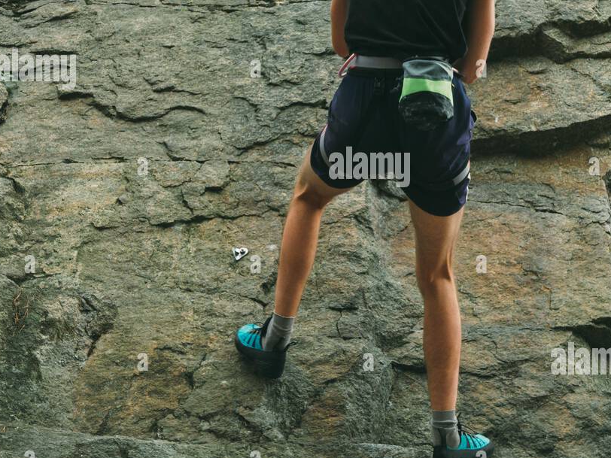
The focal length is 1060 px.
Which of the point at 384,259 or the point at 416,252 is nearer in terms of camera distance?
the point at 416,252

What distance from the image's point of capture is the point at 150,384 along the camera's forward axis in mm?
4982

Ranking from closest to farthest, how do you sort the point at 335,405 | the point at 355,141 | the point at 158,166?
the point at 355,141 < the point at 335,405 < the point at 158,166

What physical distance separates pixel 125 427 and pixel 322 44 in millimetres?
2899

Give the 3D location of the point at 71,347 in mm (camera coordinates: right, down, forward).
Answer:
(-1108, 564, 5116)

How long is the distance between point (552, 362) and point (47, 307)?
248 cm

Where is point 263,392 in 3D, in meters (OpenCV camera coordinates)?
(-0.19, 0.75, 4.89)

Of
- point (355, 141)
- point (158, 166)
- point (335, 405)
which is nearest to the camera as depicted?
point (355, 141)

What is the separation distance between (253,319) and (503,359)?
1.25 m

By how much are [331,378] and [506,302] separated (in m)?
1.13

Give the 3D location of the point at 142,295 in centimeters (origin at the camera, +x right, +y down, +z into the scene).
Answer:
(-82, 33, 540)

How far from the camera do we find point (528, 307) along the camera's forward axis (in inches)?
215

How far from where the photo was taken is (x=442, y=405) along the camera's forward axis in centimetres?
434

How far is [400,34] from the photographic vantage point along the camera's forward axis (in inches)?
159

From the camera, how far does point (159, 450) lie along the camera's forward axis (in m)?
4.46

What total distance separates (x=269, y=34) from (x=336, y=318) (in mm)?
2292

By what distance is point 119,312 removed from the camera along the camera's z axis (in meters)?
5.31

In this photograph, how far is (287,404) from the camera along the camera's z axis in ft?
16.0

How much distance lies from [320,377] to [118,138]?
2121 millimetres

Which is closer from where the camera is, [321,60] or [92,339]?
[92,339]

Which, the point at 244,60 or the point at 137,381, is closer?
the point at 137,381

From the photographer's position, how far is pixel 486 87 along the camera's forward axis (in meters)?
6.44

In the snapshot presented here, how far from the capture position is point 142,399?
492cm
